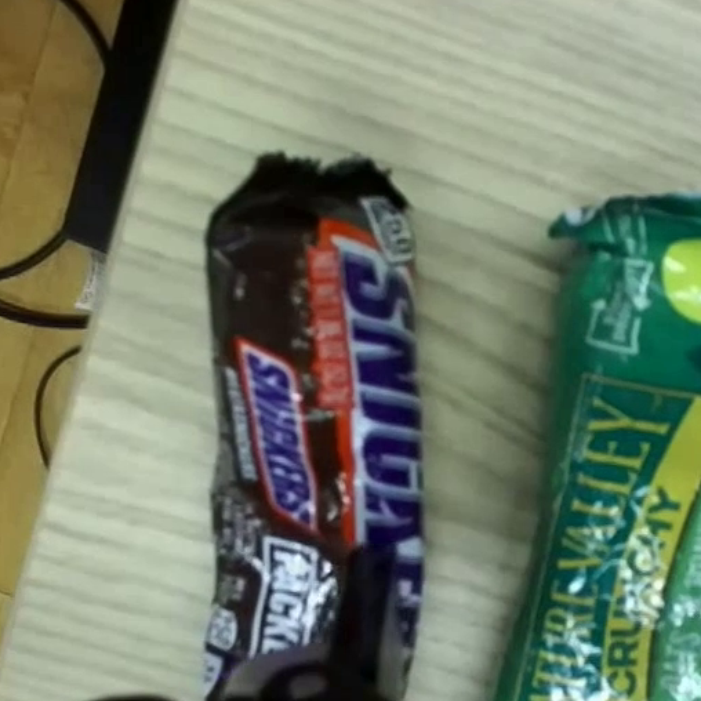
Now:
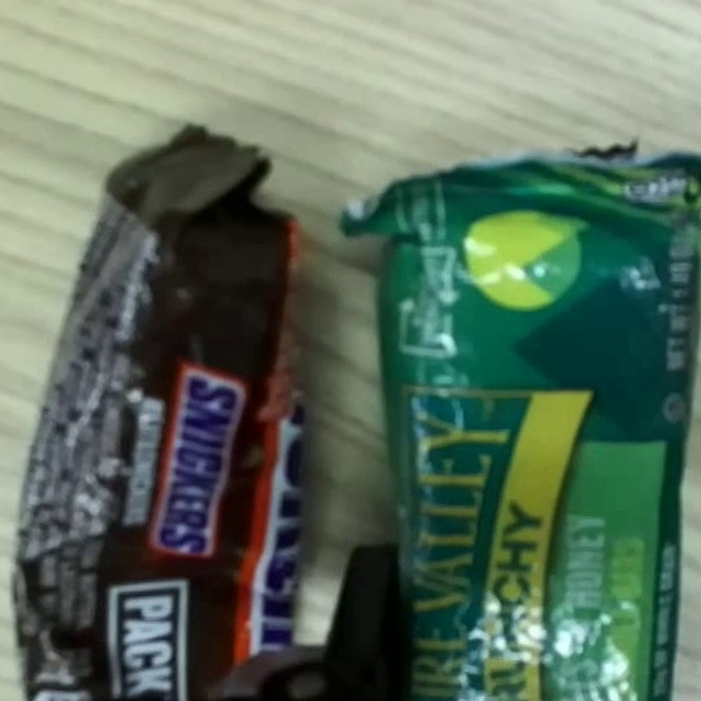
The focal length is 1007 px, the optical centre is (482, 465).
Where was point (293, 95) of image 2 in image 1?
[477, 138]
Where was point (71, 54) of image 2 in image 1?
[286, 101]
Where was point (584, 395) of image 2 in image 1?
out of view
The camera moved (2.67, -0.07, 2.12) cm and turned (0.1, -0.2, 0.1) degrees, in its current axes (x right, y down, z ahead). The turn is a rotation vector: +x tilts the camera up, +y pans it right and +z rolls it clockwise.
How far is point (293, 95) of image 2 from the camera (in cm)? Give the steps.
Same point in image 1: (477, 138)
Lens distortion: small
Corrected for the turn = (477, 138) rotated by (-0.1, 0.2, -0.1) degrees = (480, 140)
Disparity in x = 480 - 293 = 187 px
Pixels from centre = 480 - 482 = -2 px
Depth = (focal length × move right - pixels from centre × move ahead) / disparity = (1007 × 2.67 - (-2) × 2.12) / 187 = (2688.69 - (-4.24)) / 187 = 2692.93 / 187 = 14.4 cm
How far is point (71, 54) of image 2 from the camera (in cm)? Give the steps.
Same point in image 1: (286, 101)
Lens distortion: small
Corrected for the turn = (286, 101) rotated by (-0.1, 0.2, -0.1) degrees = (289, 104)
Disparity in x = 289 - 71 = 218 px
Pixels from centre = 289 - 482 = -193 px
Depth = (focal length × move right - pixels from centre × move ahead) / disparity = (1007 × 2.67 - (-193) × 2.12) / 218 = (2688.69 - (-409.16)) / 218 = 3097.85 / 218 = 14.2 cm
